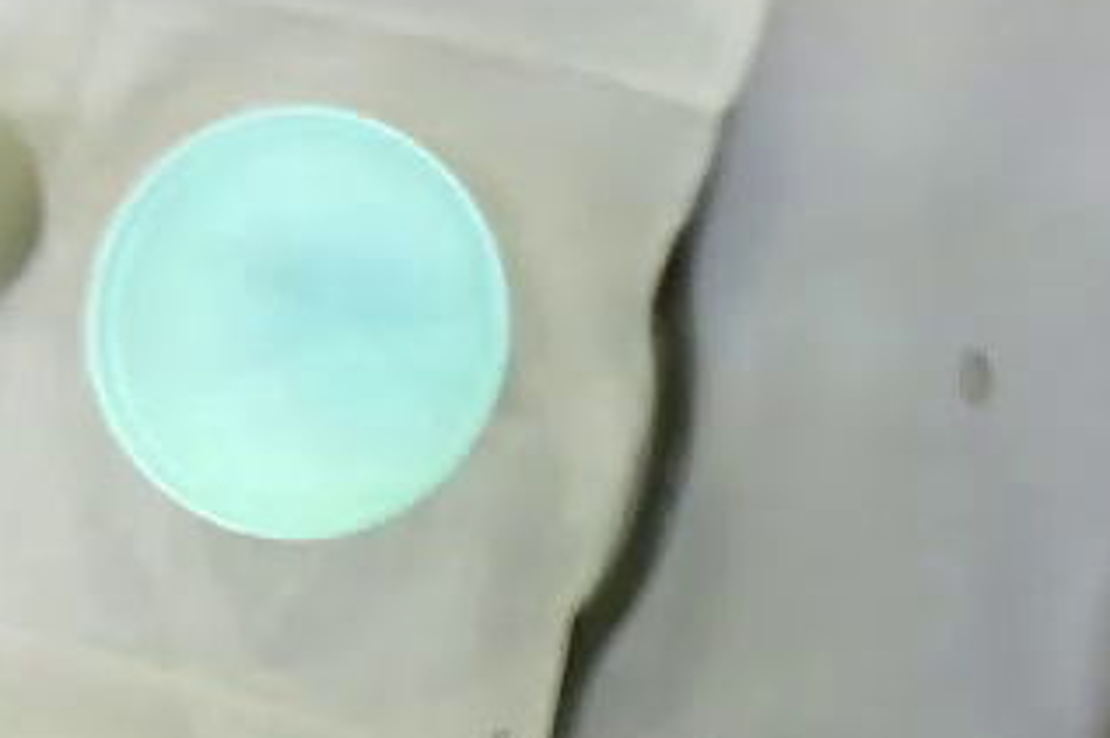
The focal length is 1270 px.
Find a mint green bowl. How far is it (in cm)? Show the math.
Location: (295, 327)
Opposite edges: (299, 106), (299, 540)
Apparent size = 540 - 106 = 434 px
Actual size ≈ 11.5 cm
Distance from the camera = focal length · actual size / apparent size = 1270 · 11.5 / 434 = 33.7 cm
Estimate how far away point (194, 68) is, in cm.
35.8
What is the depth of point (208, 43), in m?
0.357
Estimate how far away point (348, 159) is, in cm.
32.0
